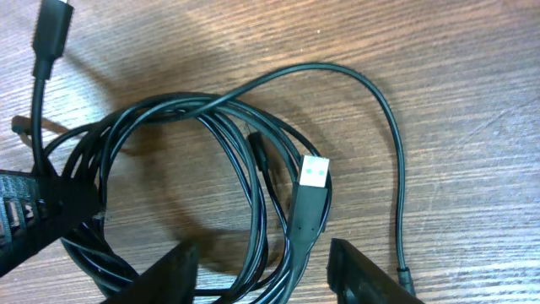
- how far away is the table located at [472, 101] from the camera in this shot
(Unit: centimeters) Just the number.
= 13.7
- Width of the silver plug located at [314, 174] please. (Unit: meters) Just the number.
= 0.011
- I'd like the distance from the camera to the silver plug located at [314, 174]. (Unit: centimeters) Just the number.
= 11.8
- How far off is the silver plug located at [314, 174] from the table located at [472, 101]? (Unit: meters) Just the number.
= 0.092
